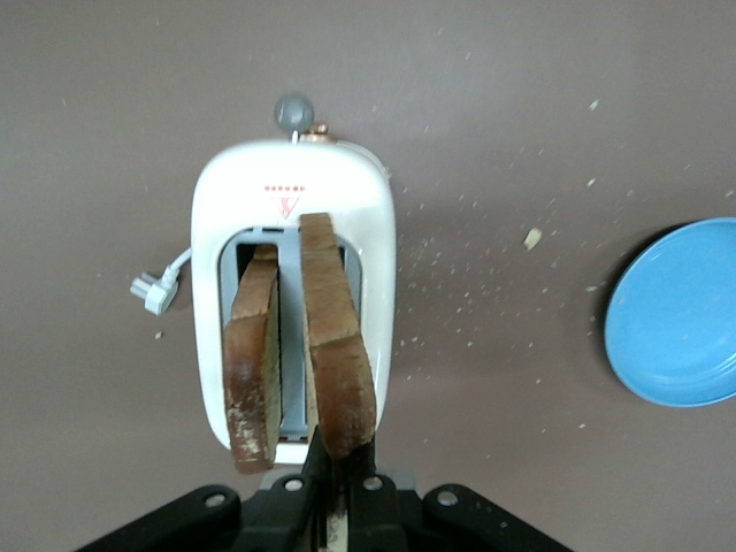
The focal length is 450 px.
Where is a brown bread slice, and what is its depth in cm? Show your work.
Location: (340, 344)
Edges: (306, 340), (360, 332)
Span in pixels = √((360 − 306)² + (340 − 332)²) = 55 px
Actual span ≈ 1.8 cm
Distance = focal length × actual span ÷ span in pixels = 450 × 1.8 ÷ 55 = 14.7 cm
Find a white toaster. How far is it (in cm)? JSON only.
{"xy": [294, 191], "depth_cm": 25.8}
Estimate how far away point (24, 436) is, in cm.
48.1
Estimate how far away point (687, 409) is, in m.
0.489
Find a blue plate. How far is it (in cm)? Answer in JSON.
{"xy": [680, 316], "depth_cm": 45.5}
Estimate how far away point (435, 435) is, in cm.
49.2
